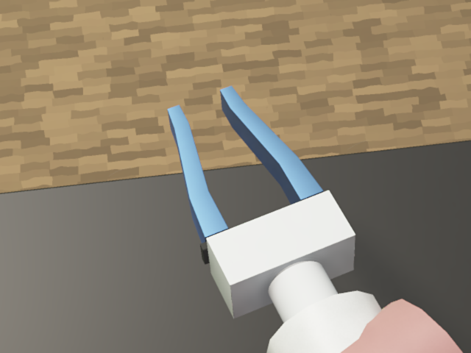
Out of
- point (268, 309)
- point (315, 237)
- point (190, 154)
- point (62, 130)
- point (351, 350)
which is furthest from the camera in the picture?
point (62, 130)

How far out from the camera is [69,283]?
3.408 ft

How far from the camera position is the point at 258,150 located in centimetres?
86.3

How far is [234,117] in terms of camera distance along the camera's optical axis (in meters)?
0.87

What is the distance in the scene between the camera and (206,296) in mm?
1037

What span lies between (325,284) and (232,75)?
1215 mm

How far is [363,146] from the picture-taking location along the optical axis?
75.59 inches

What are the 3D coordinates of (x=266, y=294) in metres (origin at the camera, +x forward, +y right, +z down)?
(0.800, 0.021, 0.080)

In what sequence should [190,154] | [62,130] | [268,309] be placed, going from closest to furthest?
[190,154]
[268,309]
[62,130]

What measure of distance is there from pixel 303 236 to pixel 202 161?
1.12 meters

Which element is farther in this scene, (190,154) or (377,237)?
(377,237)

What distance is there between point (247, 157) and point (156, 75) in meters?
0.21

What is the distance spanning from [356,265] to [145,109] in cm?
94.0

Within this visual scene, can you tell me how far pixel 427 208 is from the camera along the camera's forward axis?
3.525 ft

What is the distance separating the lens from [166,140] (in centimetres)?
191.6

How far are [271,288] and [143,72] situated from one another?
3.993ft

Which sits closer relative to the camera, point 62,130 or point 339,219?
point 339,219

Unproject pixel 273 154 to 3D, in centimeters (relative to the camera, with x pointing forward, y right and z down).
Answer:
(84.3, 2.7, -1.6)

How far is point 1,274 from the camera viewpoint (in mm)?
1041

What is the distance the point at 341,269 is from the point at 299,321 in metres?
0.09

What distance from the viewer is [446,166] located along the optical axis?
109.1 centimetres

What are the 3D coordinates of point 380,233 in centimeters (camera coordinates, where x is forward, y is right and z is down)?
(106.4, 13.0, 5.1)

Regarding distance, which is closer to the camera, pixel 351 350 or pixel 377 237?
pixel 351 350
